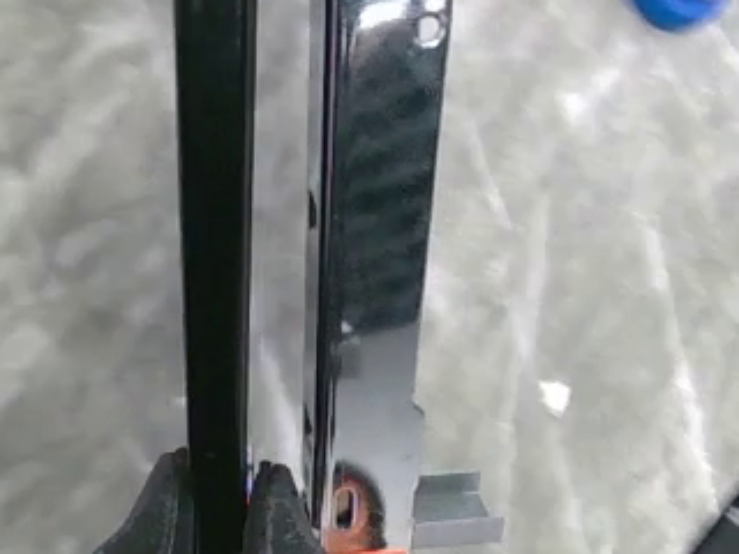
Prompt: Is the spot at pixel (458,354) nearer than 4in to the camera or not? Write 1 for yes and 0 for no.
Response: 0

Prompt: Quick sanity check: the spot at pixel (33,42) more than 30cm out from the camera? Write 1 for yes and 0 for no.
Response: 0

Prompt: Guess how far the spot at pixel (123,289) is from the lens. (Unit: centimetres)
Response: around 20.2cm

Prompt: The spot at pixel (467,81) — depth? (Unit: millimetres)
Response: around 247mm

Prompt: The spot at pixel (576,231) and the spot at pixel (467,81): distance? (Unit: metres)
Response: around 0.053m

